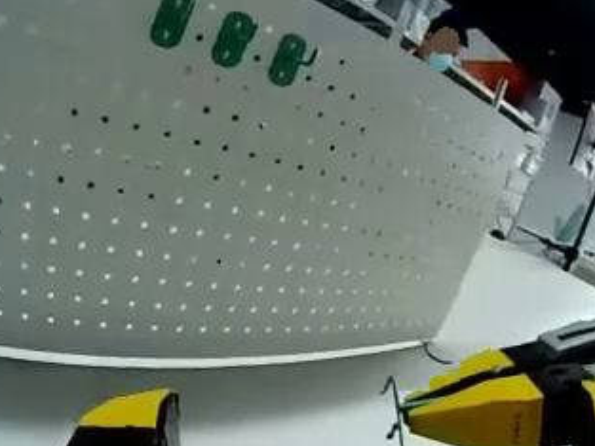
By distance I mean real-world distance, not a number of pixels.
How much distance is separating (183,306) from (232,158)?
0.487ft

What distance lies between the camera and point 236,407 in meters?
0.368

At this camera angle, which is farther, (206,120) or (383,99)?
(383,99)

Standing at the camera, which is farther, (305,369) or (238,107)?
(305,369)

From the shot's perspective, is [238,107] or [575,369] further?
[238,107]

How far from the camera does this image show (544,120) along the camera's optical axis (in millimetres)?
4088

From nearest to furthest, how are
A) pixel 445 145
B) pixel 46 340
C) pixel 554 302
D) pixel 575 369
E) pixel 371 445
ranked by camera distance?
1. pixel 575 369
2. pixel 46 340
3. pixel 371 445
4. pixel 445 145
5. pixel 554 302

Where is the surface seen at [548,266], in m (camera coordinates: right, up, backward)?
(1.165, -0.221, -1.620)

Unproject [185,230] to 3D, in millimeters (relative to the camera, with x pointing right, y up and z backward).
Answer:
(-98, -7, -341)

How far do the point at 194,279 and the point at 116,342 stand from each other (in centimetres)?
10.3

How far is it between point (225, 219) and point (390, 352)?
345 millimetres

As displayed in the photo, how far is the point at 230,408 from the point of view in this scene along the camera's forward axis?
36.3 centimetres

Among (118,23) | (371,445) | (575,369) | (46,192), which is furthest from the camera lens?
(371,445)

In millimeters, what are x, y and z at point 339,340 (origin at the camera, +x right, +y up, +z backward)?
(50, -151, -501)

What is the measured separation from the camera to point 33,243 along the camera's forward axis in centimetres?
27.8

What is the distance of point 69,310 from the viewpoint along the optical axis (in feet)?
1.033

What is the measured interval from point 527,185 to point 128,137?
4.816 metres

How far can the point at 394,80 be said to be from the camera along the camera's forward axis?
0.374 meters

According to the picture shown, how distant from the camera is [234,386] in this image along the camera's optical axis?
0.397 meters

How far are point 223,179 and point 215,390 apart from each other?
8.34 inches

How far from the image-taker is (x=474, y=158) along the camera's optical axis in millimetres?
485

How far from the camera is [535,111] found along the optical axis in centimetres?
396.0

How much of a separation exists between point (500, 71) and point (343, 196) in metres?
4.289
